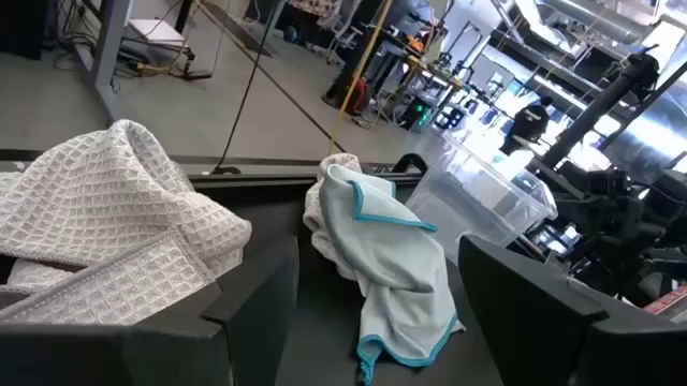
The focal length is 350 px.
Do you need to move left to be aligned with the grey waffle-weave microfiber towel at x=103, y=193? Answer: Yes.
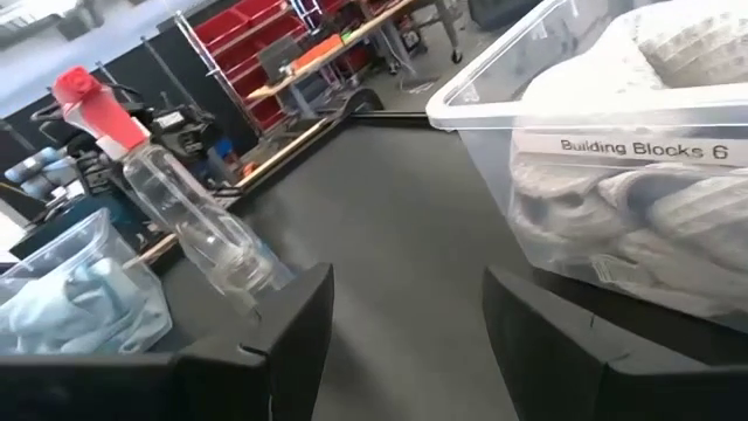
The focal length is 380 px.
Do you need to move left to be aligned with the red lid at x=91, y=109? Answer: Yes.
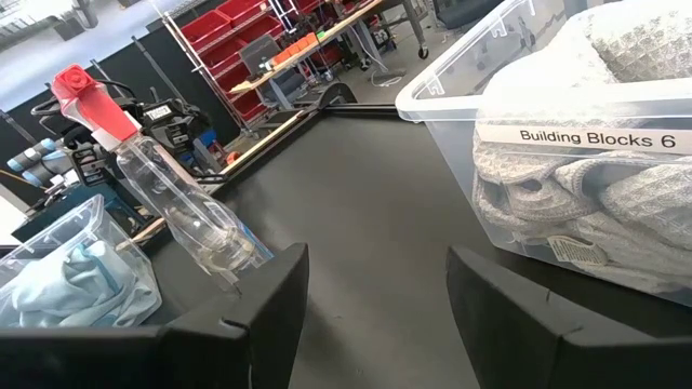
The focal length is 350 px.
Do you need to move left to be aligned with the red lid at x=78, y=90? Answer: Yes.
